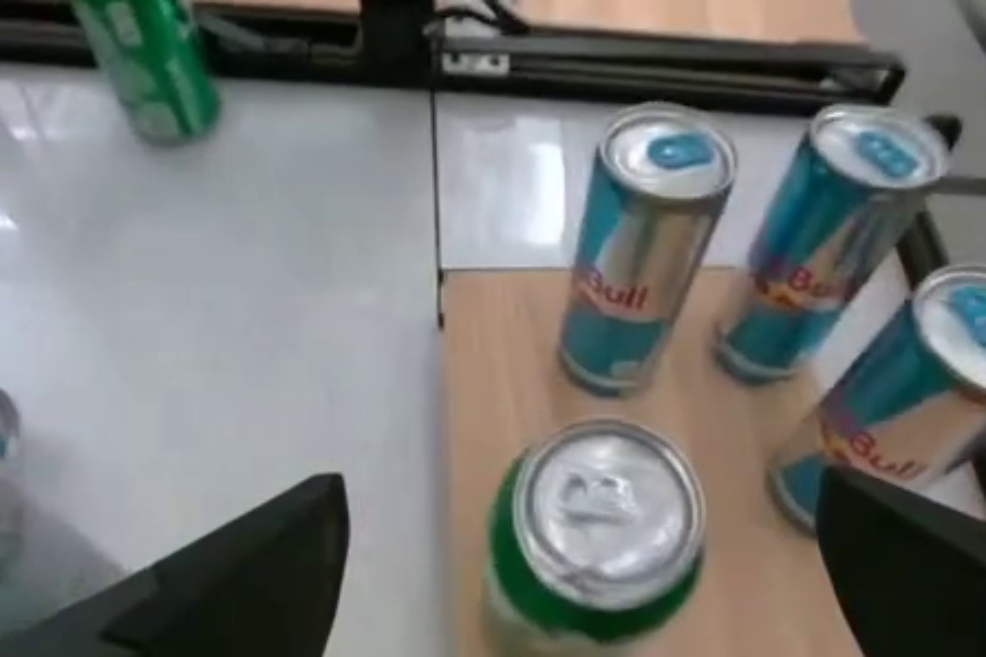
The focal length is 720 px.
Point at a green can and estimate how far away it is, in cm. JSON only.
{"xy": [170, 89], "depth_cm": 46.9}
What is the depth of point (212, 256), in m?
0.45
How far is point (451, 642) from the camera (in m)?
0.34
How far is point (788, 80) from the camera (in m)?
0.57
